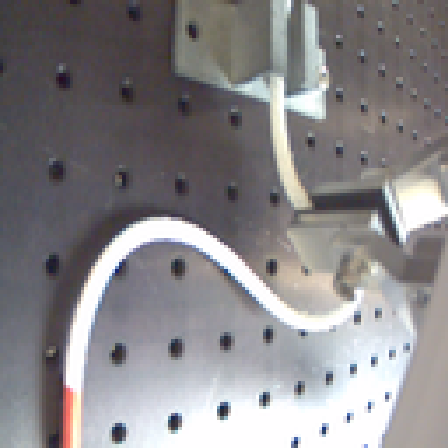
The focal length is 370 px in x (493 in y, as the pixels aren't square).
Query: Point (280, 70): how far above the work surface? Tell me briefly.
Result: Its height is 0.028 m.
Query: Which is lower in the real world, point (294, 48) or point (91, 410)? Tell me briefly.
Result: Point (91, 410) is lower.
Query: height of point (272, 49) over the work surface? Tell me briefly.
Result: It's 0.028 m up.
